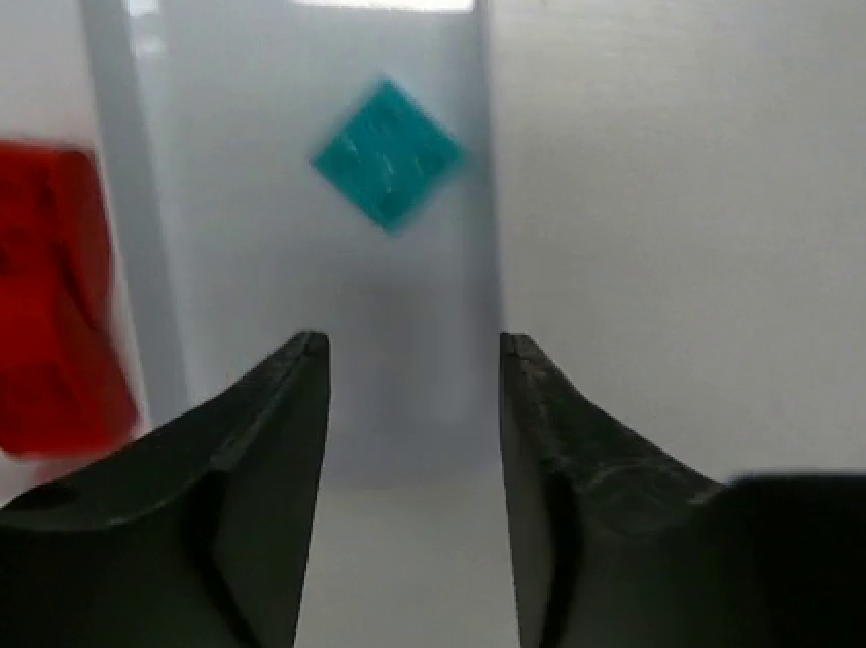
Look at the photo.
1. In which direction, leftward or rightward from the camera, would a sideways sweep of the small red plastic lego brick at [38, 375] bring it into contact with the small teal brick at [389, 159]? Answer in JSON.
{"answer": "rightward"}
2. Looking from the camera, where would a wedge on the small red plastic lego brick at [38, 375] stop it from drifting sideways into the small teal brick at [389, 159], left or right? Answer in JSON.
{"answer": "right"}
